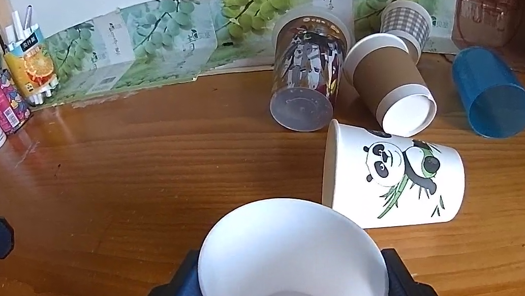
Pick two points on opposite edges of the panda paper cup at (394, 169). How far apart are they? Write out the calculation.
True span ~ 5.5 cm
Opposite edges: (381, 226), (402, 137)
Apparent span = sqrt((402 - 381)**2 + (226 - 137)**2) = 91 px
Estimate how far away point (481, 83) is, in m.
0.24
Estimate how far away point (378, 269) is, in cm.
10.0
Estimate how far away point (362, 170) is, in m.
0.17
